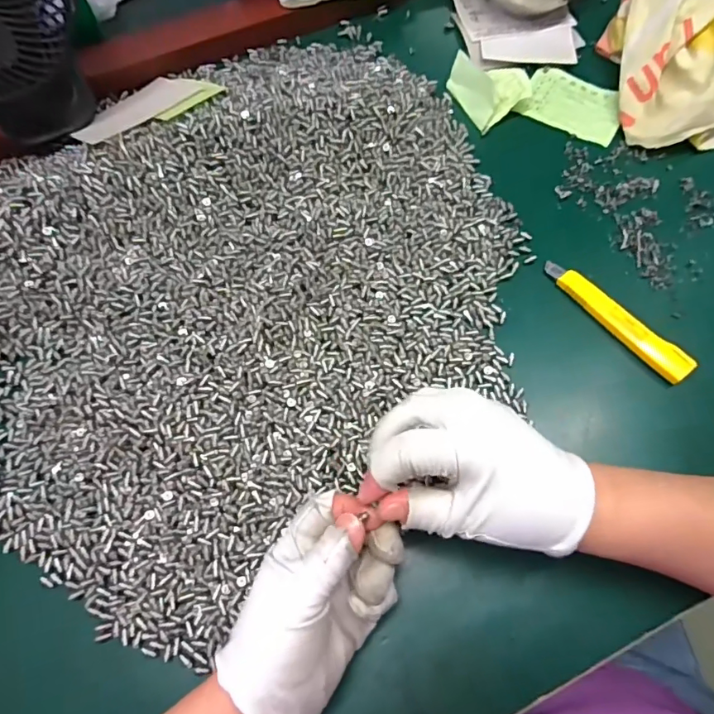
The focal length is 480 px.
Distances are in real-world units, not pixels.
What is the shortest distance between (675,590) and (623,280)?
0.228 m

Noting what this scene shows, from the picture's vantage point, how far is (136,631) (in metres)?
0.296

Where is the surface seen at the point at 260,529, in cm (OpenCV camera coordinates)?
(-6.3, 11.5, 31.3)

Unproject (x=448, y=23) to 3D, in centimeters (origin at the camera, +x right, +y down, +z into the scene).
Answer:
(9.3, -33.4, 51.4)

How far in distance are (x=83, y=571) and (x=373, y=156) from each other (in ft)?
1.284

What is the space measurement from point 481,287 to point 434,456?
0.637 feet

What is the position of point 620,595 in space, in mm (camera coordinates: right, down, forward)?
(165, 150, 291)

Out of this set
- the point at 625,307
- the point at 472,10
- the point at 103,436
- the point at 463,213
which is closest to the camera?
the point at 103,436

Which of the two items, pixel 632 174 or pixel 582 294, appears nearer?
pixel 582 294

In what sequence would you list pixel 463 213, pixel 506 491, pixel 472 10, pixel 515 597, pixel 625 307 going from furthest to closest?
pixel 472 10 > pixel 463 213 > pixel 625 307 > pixel 515 597 > pixel 506 491

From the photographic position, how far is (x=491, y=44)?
0.487 m

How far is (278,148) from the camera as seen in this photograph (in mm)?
428

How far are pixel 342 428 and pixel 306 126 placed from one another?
0.867 ft

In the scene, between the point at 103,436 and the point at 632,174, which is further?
the point at 632,174

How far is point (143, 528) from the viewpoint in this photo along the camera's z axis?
319 millimetres

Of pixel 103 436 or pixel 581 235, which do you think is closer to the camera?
pixel 103 436

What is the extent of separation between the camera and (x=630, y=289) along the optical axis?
0.383 m

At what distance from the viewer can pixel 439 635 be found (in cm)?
29.3

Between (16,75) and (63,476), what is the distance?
0.309 meters

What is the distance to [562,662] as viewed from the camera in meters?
0.279

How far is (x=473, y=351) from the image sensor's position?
14.32 inches

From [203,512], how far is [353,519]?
0.384 ft

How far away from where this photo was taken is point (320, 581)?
0.770 ft
